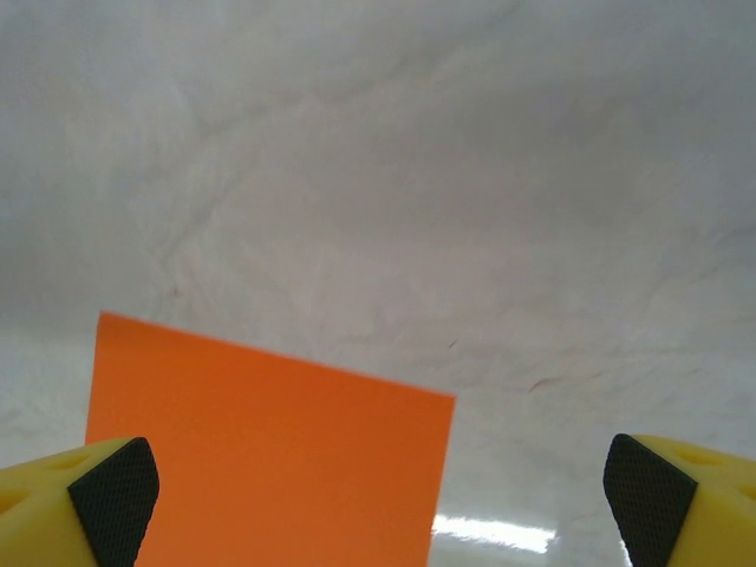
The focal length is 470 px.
> What's the camera's distance to the sheet at [266, 455]? (in cm)
21.5 cm
> Looking at the image, is the sheet at [266, 455] situated on the gripper's left or right?
left
